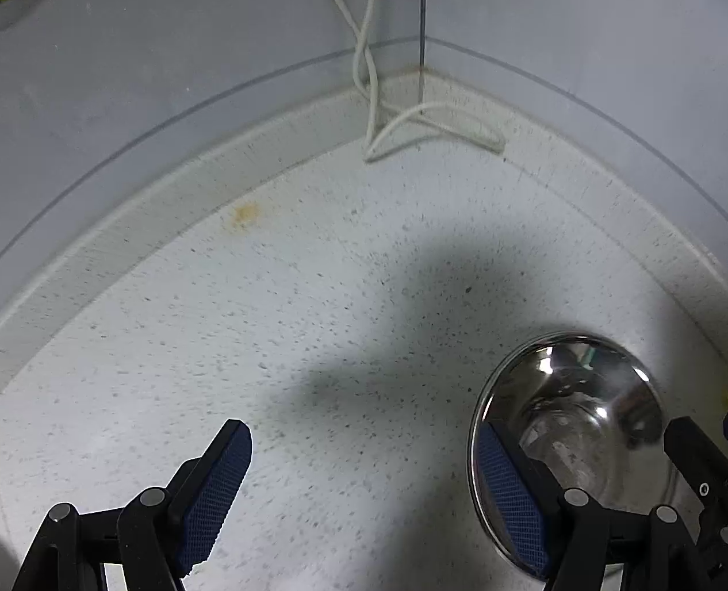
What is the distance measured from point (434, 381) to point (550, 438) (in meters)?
0.074

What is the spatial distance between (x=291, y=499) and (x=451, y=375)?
4.32 inches

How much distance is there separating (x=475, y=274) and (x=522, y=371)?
80mm

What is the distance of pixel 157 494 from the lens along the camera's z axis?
6.2cm

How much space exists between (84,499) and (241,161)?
0.277 metres

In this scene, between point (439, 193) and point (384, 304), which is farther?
point (439, 193)

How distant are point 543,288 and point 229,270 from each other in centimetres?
21.7

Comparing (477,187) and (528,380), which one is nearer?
(528,380)

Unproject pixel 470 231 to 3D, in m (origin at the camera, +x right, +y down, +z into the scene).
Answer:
(0.077, -0.047, 0.246)

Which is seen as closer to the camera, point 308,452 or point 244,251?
point 308,452

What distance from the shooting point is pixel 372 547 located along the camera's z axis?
139 millimetres

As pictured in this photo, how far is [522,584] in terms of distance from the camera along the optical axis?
0.120 m

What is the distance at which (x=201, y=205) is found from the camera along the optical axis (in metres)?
0.258

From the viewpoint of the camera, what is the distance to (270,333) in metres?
0.206

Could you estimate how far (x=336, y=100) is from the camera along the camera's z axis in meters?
0.275

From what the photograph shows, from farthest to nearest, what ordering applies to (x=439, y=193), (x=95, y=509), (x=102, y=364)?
(x=439, y=193) > (x=102, y=364) > (x=95, y=509)

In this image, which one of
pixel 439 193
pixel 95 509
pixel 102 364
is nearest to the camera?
pixel 95 509

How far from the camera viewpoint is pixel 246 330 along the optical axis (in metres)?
0.209

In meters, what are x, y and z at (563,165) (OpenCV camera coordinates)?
(0.171, -0.116, 0.254)

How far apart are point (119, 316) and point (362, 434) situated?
20.0cm

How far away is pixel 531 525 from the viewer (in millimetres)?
62

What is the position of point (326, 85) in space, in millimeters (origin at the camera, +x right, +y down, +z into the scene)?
(-31, -186, 268)

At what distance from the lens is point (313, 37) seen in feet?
0.747
